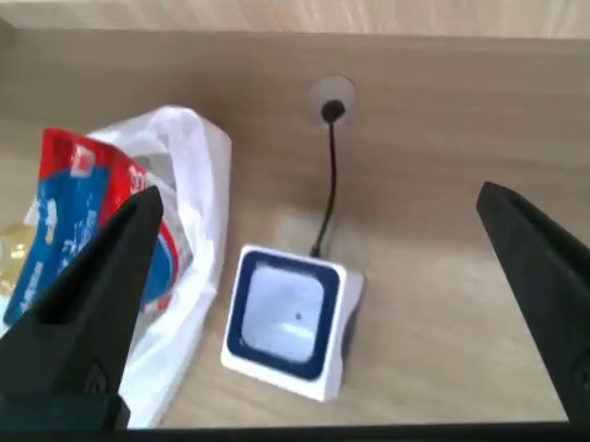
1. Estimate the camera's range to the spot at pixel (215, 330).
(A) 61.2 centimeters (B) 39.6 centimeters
(B) 39.6 centimeters
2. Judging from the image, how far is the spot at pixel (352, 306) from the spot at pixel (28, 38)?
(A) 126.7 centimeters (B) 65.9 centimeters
(B) 65.9 centimeters
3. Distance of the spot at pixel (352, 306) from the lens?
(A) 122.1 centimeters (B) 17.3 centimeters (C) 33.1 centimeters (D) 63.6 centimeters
(C) 33.1 centimeters
